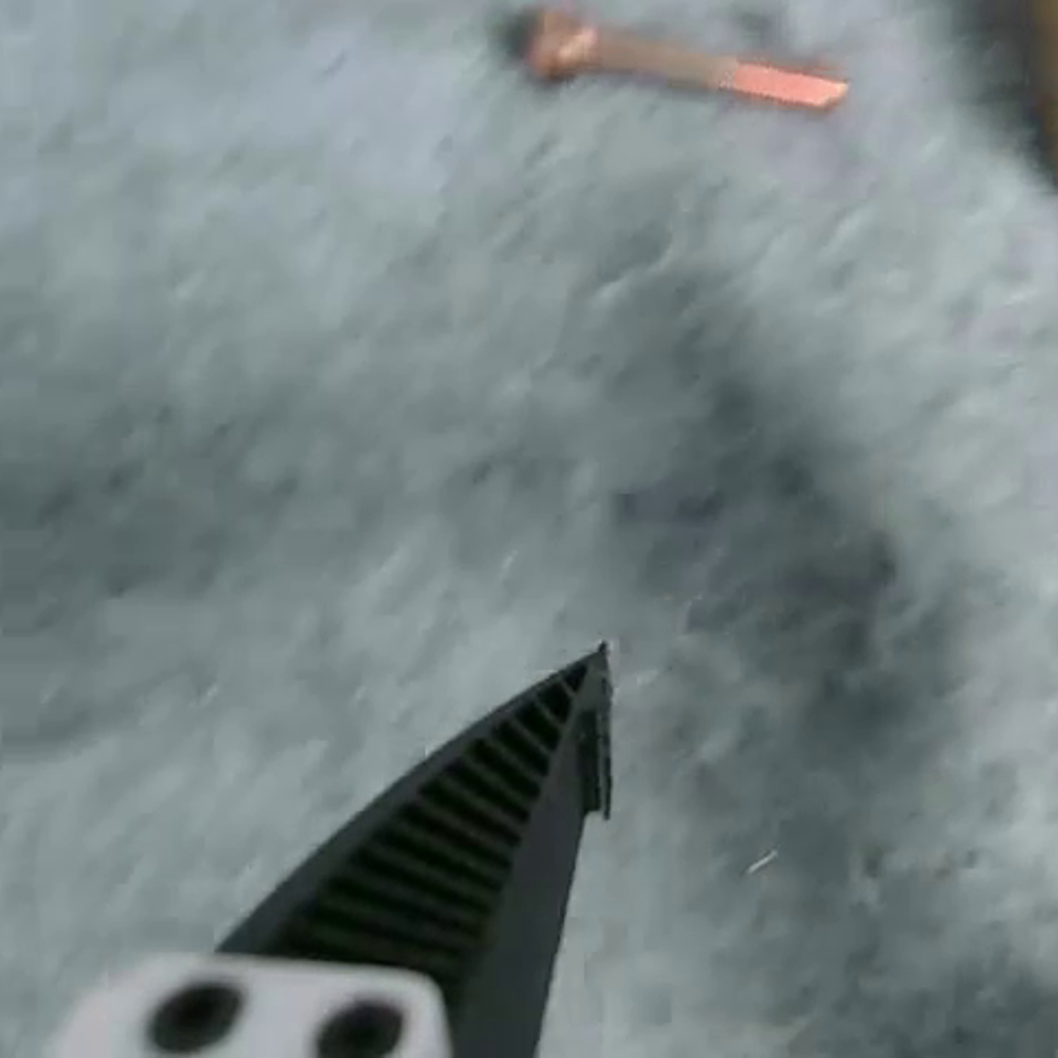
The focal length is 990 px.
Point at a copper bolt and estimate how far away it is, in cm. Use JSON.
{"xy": [563, 45], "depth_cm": 21.9}
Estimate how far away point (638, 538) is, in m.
0.22
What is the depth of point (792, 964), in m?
0.22
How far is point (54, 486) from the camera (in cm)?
20.0
